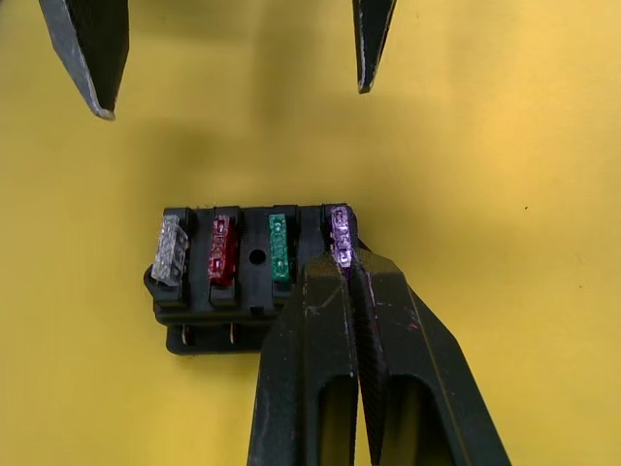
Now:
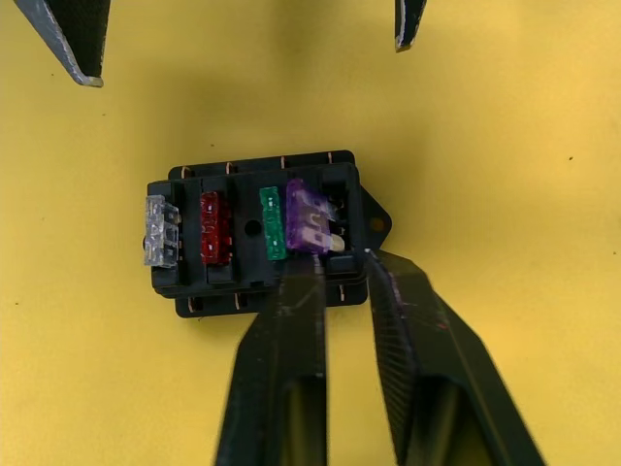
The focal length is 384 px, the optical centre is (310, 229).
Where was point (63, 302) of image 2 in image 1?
[52, 346]
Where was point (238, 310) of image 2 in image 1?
[231, 346]
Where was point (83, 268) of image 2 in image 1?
[77, 311]
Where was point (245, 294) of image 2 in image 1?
[240, 326]
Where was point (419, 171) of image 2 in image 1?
[399, 210]
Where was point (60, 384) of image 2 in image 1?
[37, 438]
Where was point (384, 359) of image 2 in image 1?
on the gripper
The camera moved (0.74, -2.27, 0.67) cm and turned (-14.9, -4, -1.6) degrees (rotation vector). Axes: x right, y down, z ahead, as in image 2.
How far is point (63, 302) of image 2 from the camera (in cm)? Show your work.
Same point in image 1: (52, 346)
Lens distortion: small
Corrected for the turn = (52, 346) rotated by (14.9, 4, 1.6) degrees = (97, 234)
Shift in y = 234 − 302 = -68 px
Pixels from centre = 234 − 229 = 5 px
Depth = (focal length × move down − pixels from centre × move ahead) ÷ shift = (384 × (-2.27) − 5 × 0.67) ÷ (-68) = (-871.68 − 3.35) ÷ (-68) = -875.03 ÷ (-68) = 12.9 cm
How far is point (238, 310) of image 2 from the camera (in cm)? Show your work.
Same point in image 1: (231, 346)
Lens distortion: small
Corrected for the turn = (231, 346) rotated by (14.9, 4, 1.6) degrees = (260, 240)
Shift in y = 240 − 310 = -70 px
Pixels from centre = 240 − 229 = 11 px
Depth = (focal length × move down − pixels from centre × move ahead) ÷ shift = (384 × (-2.27) − 11 × 0.67) ÷ (-70) = (-871.68 − 7.37) ÷ (-70) = -879.05 ÷ (-70) = 12.6 cm
